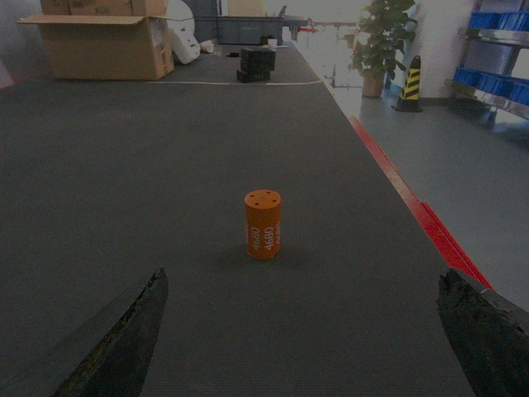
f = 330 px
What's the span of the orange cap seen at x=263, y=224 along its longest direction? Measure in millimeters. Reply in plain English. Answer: The length of the orange cap seen at x=263, y=224 is about 89 mm.
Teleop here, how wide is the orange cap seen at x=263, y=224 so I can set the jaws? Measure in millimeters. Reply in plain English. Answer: The orange cap seen at x=263, y=224 has a width of 42 mm.
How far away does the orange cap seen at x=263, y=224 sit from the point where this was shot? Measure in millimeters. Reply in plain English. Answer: The camera sees the orange cap seen at x=263, y=224 at a depth of 398 mm.
